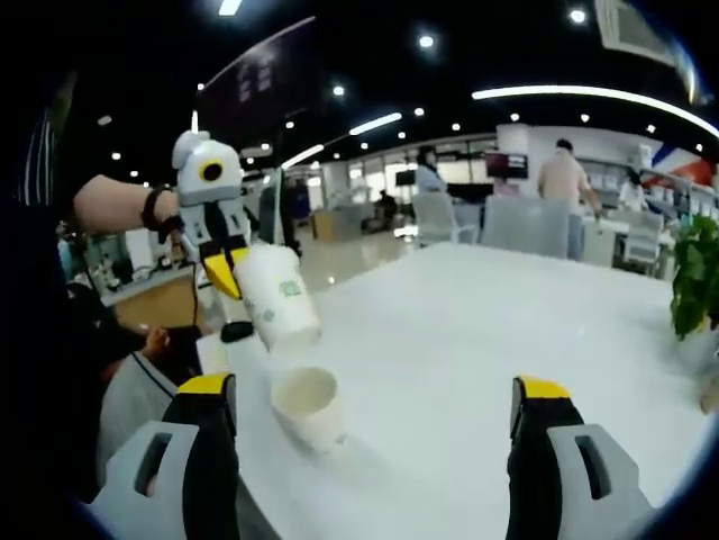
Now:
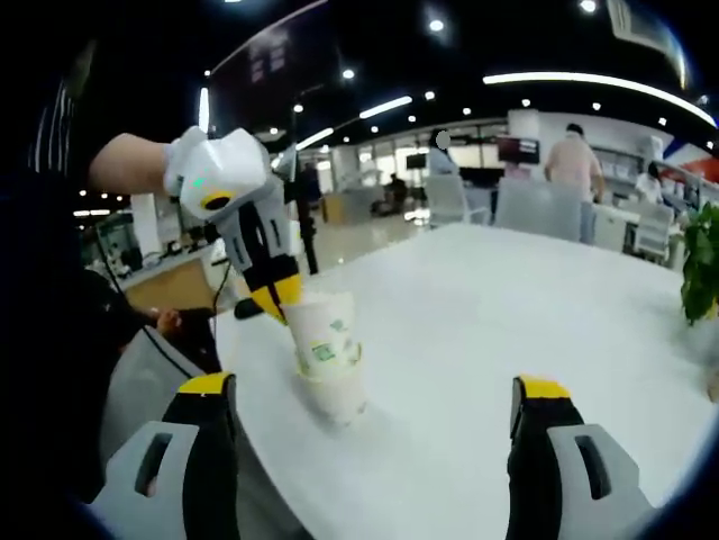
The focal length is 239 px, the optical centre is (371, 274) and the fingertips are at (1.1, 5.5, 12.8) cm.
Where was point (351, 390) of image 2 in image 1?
[330, 419]
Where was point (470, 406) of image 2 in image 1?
[455, 434]
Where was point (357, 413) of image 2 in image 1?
[336, 443]
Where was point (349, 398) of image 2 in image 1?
[328, 427]
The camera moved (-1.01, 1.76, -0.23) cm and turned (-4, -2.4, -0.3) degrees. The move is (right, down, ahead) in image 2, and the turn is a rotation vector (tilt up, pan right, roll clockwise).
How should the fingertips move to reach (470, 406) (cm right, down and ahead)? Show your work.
Same point in image 1: (455, 434)
Lens distortion: too large to triangulate
Depth by eye ~ 24.7 cm
Right of the camera ~ 12.2 cm
Down from the camera ~ 16.5 cm
Offset = (right, down, depth) - fingertips = (12.2, 16.5, 24.7) - (1.1, 5.5, 12.8) = (11.1, 11.0, 11.9) cm
Between the fingers? no
